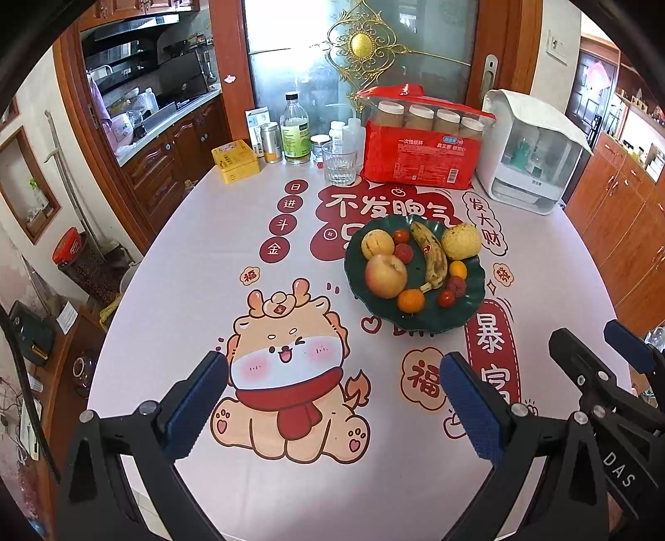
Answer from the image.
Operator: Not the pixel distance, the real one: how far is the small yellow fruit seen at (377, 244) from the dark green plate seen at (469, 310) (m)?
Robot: My estimate is 0.177 m.
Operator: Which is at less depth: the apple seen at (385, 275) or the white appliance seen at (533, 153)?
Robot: Pretty sure it's the apple.
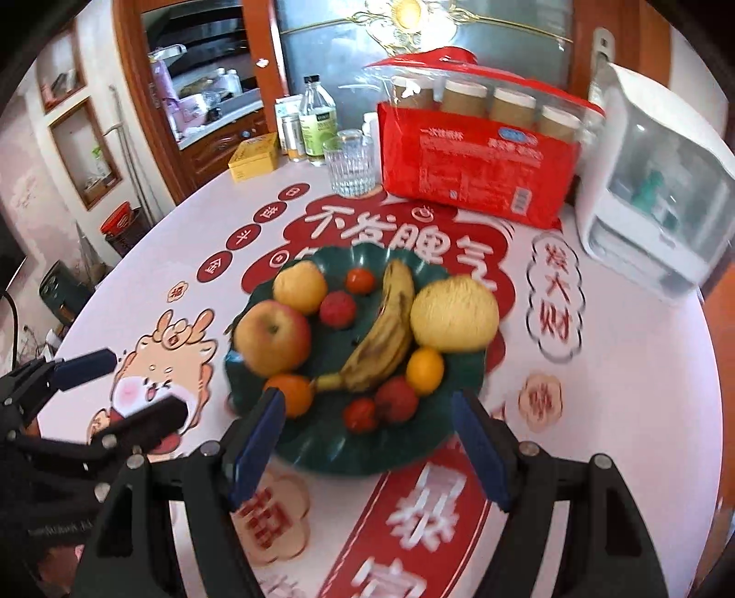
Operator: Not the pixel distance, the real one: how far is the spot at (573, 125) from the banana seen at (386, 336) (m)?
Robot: My estimate is 0.356 m.
